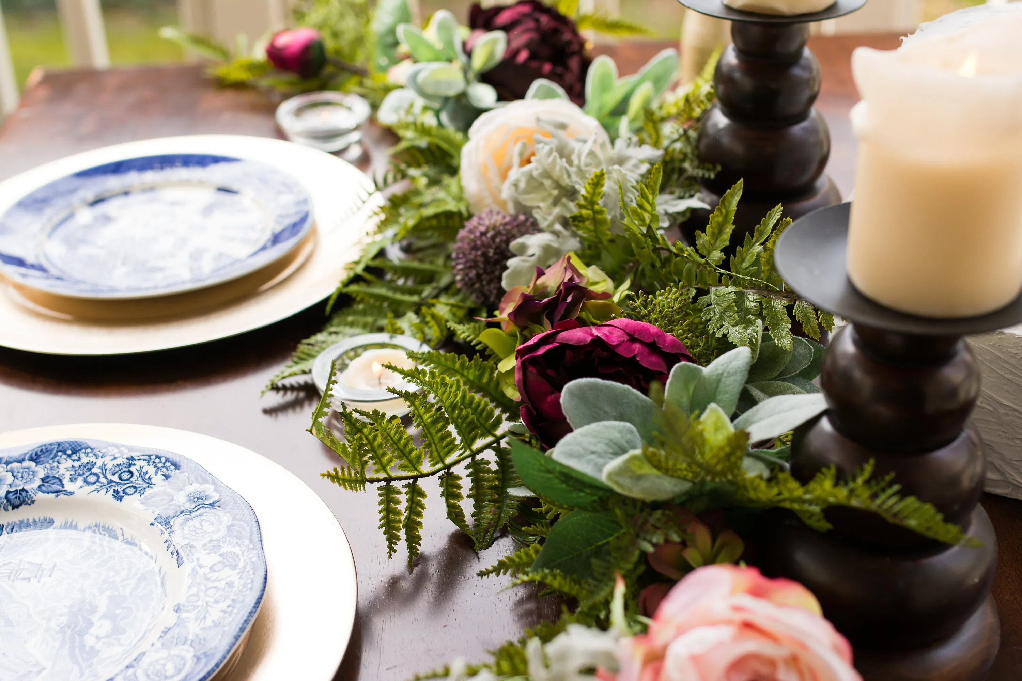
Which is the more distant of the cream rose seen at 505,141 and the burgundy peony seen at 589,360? The cream rose.
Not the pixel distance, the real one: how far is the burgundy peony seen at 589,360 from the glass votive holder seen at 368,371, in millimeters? 245 millimeters.
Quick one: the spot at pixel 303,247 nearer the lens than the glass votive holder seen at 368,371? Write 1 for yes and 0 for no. 0
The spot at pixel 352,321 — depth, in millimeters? 1079 millimeters.
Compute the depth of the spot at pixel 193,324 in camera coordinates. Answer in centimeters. 108.9 centimeters.
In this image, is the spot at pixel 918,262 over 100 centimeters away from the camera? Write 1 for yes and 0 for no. 0
